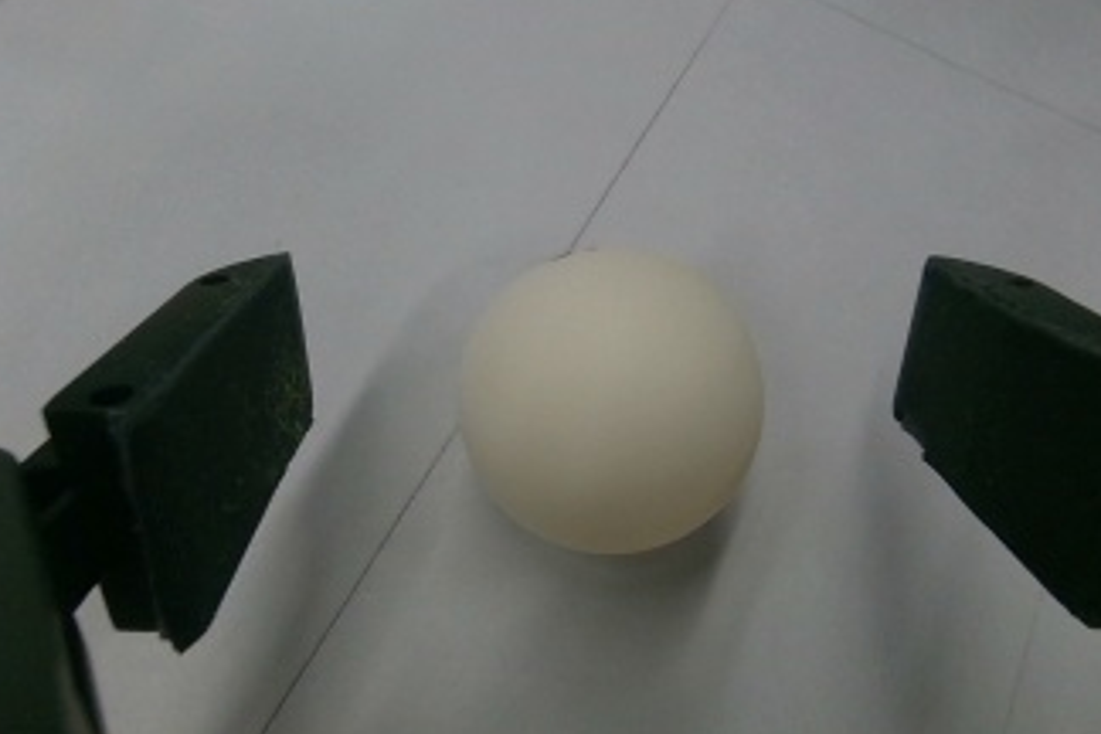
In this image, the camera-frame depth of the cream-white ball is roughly 83 mm.
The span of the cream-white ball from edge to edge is 37 mm.
